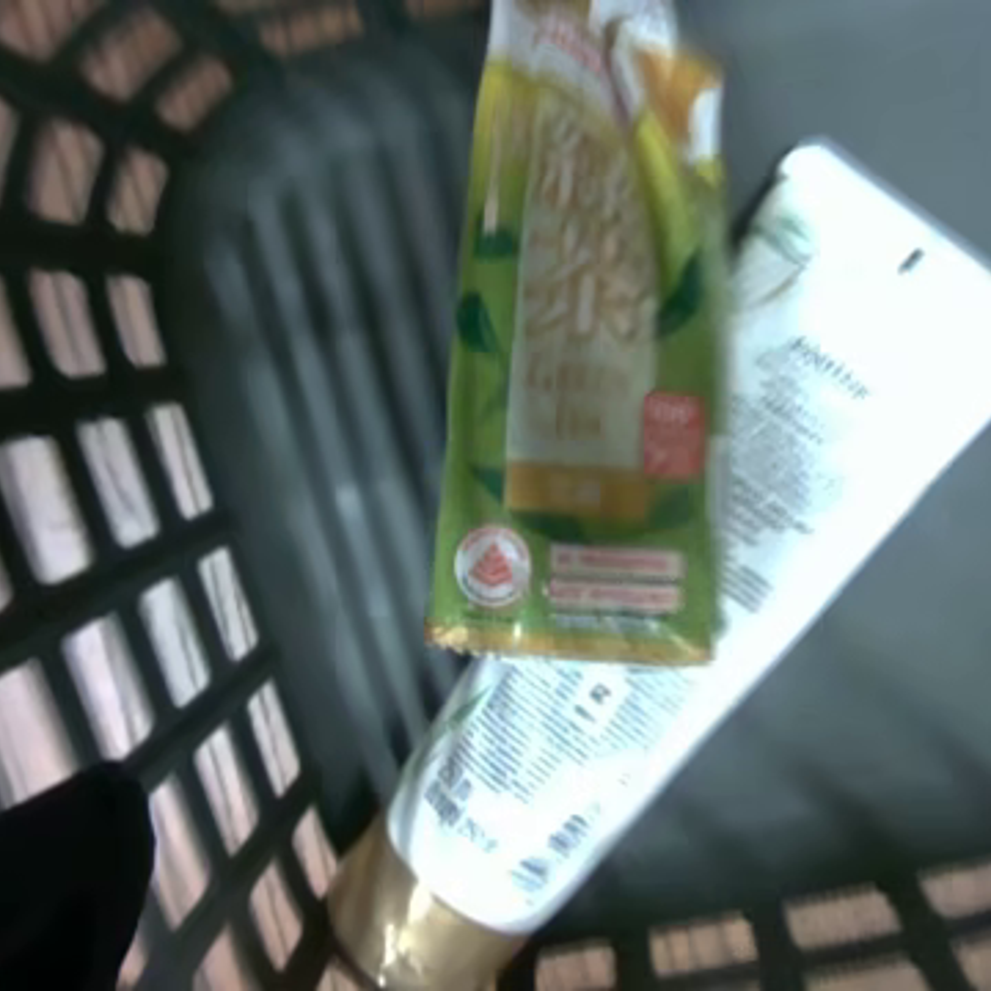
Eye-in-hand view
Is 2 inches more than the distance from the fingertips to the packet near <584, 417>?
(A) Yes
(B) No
(B)

